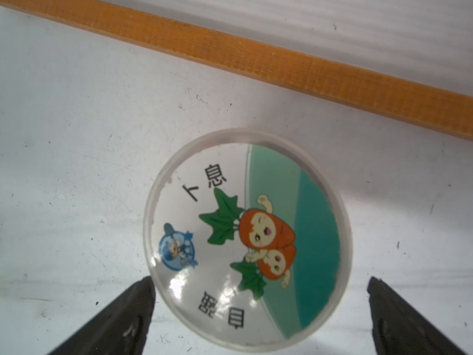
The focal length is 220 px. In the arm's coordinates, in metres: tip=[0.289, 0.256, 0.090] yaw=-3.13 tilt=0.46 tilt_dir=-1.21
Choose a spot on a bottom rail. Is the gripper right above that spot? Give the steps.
Bottom rail: at (293, 68)
Where the gripper would land: (260, 293)
Error right in the image ≈ 0.011 m
Error up in the image ≈ 0.109 m
Image right, in the arm's axes = (cos(yaw), sin(yaw)) = (cos(-3.13), sin(-3.13)) = (-1.000, -0.012)
Image up, in the arm's axes = (-sin(yaw), cos(yaw)) = (0.012, -1.000)
Move = error right × image right + error up × image up = 0.011 × (-1.000, -0.012) + 0.109 × (0.012, -1.000) = (-0.010, -0.109) m
Target = tip + move = (0.289, 0.256) + (-0.010, -0.109) = (0.279, 0.147) m
Distance to move = √((-0.010)² + (-0.109)²) = 0.109 m
Lined up (within 0.02 m)? 0.109 ≥ 0.02, so no
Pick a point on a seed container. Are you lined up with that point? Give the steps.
Seed container: at (246, 240)
Where the gripper would land: (260, 293)
Error right in the image ≈ -0.005 m
Error up in the image ≈ 0.024 m
Image right, in the arm's axes = (cos(yaw), sin(yaw)) = (cos(-3.13), sin(-3.13)) = (-1.000, -0.012)
Image up, in the arm's axes = (-sin(yaw), cos(yaw)) = (0.012, -1.000)
Move = error right × image right + error up × image up = -0.005 × (-1.000, -0.012) + 0.024 × (0.012, -1.000) = (0.005, -0.024) m
Target = tip + move = (0.289, 0.256) + (0.005, -0.024) = (0.294, 0.232) m
Distance to move = √(0.005² + (-0.024)²) = 0.025 m
Lined up (within 0.02 m)? 0.025 ≥ 0.02, so no
